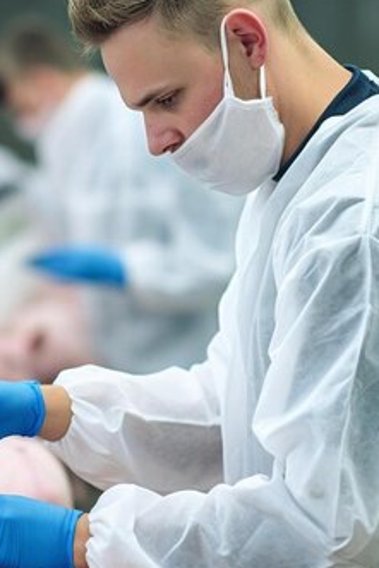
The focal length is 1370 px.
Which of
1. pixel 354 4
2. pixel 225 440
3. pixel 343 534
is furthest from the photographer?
pixel 354 4

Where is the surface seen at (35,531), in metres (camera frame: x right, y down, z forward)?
(-0.19, 0.31, 1.69)

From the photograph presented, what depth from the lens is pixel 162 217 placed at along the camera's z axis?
413 centimetres

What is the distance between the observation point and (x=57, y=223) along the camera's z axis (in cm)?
503

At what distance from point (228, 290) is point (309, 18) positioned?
7627mm

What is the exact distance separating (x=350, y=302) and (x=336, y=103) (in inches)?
14.4

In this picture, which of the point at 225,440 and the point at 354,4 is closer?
the point at 225,440

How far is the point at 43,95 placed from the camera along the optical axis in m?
4.79

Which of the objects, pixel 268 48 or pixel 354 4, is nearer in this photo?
pixel 268 48

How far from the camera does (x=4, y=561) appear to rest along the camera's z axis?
170 cm

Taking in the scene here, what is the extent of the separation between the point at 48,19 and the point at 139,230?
5662 millimetres

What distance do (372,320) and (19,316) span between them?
240cm

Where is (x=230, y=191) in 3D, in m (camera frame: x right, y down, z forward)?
(0.06, -0.13, 1.97)

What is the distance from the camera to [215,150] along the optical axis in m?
1.85

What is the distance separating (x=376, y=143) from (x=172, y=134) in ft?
0.94

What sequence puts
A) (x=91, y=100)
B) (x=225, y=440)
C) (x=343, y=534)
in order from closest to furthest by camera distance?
(x=343, y=534) < (x=225, y=440) < (x=91, y=100)

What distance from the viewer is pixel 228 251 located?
13.0 feet

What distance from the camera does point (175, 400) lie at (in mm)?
2088

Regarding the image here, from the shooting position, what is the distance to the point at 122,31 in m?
1.77

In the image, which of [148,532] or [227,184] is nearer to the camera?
[148,532]

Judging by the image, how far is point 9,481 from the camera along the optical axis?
2.27m

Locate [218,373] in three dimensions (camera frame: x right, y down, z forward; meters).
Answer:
(0.04, 0.14, 2.11)

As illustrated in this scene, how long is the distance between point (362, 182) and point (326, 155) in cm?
12
